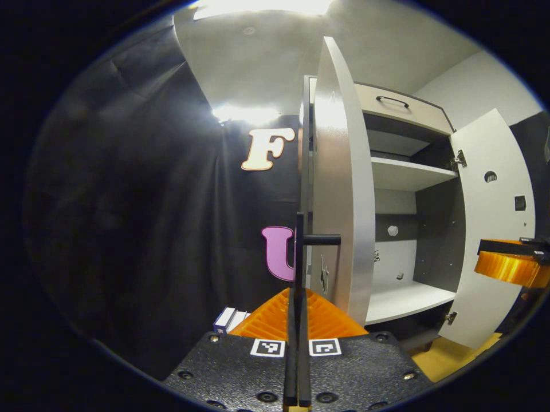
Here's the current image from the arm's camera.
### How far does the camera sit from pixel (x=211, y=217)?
about 290 mm

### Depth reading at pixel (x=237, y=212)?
about 295 mm

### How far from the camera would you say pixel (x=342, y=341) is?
about 51 mm

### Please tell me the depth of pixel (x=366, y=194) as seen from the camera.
about 82 mm

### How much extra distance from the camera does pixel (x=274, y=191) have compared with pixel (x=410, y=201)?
about 89 mm

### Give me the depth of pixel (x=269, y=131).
about 304 mm

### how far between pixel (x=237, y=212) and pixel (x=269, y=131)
about 170 mm

